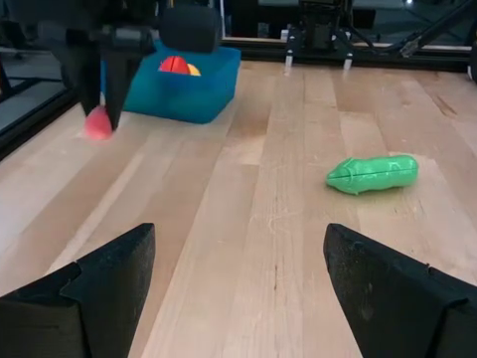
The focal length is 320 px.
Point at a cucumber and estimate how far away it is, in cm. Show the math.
Pixel: (381, 173)
Edges: (326, 178), (417, 172)
Apparent span = sqrt((417 - 326)^2 + (178 - 172)^2) = 91 px
Physical span: about 8.3 cm
Distance = focal length * physical span / apparent span = 320 * 8.3 / 91 = 29.2 cm
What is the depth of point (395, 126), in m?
0.410
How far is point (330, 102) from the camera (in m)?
0.469
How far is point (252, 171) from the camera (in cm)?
33.7
